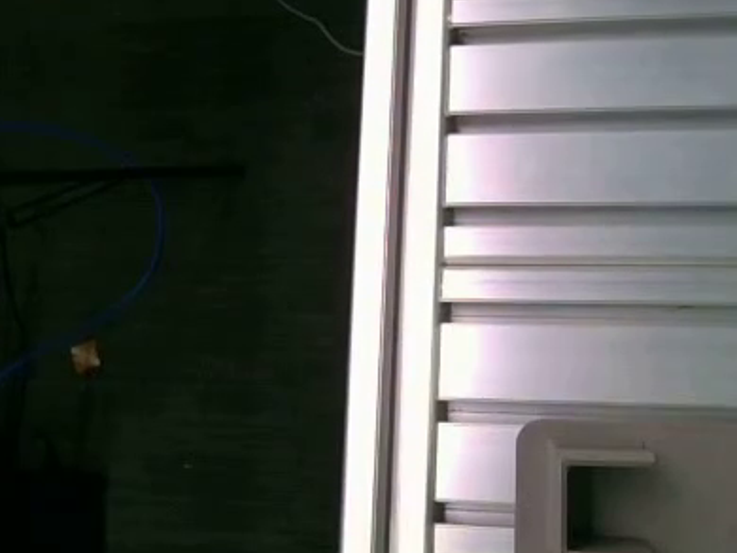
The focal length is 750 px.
1. If you measured straight from the surface at [57, 268] to the surface at [201, 455] with a ruler, what would you get, in metres? Digits only.
0.376
2. So is the surface at [80, 457] further from the camera than 2.1 metres, would you say? True or false?
False.
3. I need to know which is nearer the camera, the surface at [719, 233] or the surface at [280, 161].
surface at [719, 233]
4. i need the depth for the surface at [223, 408]
Report lengths in metres. Digits only.
1.160
5. Estimate depth: the surface at [201, 455]. Report lengths in metres. Digits only.
1.157
